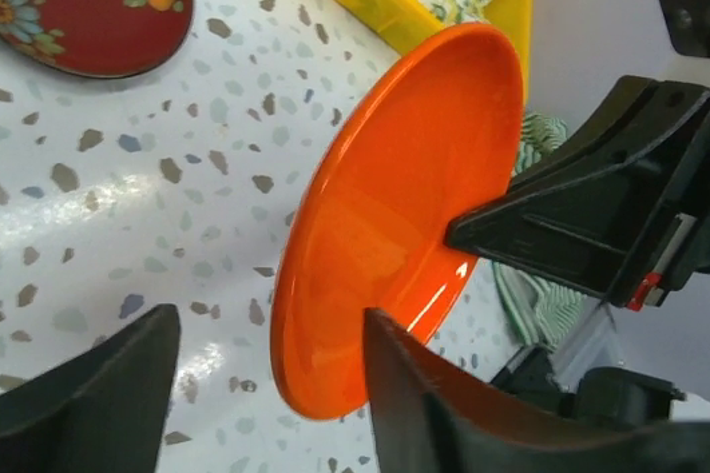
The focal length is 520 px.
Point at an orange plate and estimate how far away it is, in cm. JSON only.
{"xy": [425, 152], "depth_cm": 20.3}
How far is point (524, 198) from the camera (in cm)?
23.2
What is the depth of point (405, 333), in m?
0.12
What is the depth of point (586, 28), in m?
0.64
